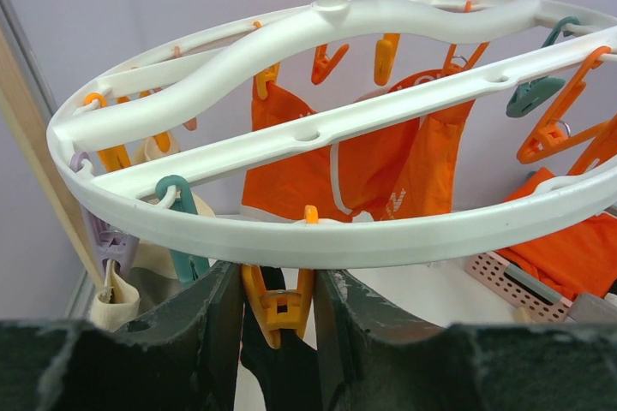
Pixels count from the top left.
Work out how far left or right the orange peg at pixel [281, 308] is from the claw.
right 1 mm
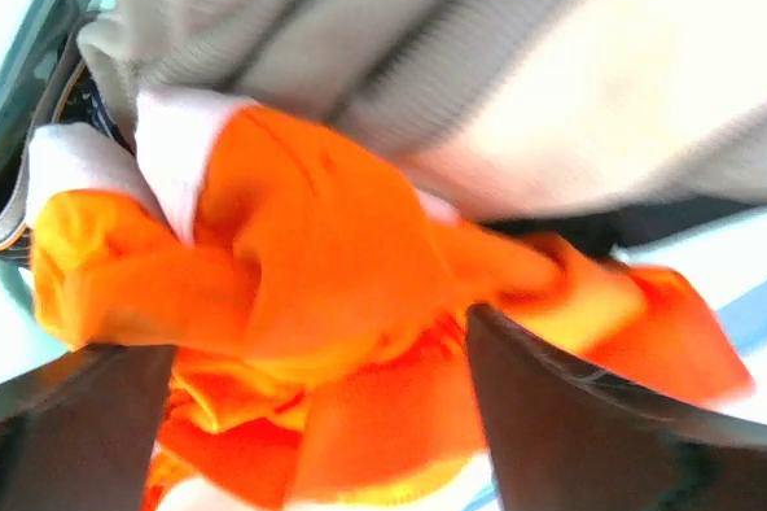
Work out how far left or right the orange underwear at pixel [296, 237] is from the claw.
left 3 mm
